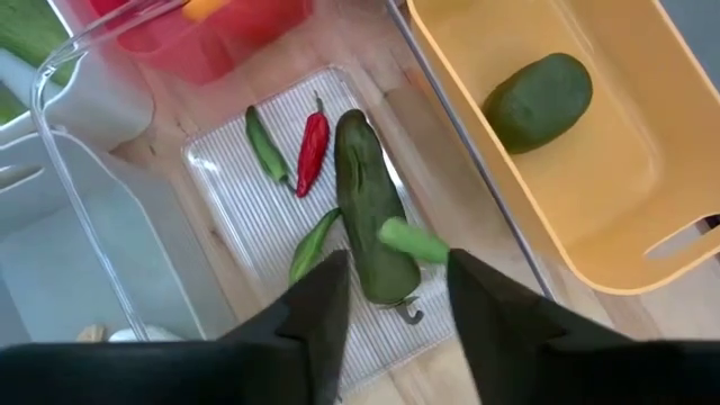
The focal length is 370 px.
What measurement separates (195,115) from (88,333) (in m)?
0.161

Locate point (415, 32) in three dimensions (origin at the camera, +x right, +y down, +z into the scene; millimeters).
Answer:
(26, -86, 182)

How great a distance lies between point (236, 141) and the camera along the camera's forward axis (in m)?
0.251

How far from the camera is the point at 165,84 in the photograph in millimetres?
252

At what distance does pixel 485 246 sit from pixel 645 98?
0.473 ft

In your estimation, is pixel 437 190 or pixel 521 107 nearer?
pixel 521 107

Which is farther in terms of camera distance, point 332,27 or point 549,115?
point 332,27

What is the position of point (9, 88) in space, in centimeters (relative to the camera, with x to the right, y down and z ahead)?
(-23.8, -7.7, 24.3)

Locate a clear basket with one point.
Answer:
(225,179)

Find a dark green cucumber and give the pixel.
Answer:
(366,208)

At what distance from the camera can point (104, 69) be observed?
18.9 cm

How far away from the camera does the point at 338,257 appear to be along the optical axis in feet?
0.330

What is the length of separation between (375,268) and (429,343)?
0.242 feet

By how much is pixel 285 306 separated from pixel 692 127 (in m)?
0.272

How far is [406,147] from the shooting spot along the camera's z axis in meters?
0.252

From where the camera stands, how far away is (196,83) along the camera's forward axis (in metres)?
0.242

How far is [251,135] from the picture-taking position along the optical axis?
0.241 metres

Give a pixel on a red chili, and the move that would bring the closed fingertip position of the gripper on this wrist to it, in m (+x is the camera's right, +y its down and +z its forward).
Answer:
[312, 149], offset (-0.045, -0.055, 0.132)

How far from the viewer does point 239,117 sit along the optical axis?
0.251m

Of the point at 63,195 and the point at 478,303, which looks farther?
the point at 63,195

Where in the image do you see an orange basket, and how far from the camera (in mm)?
[630, 214], 239 mm
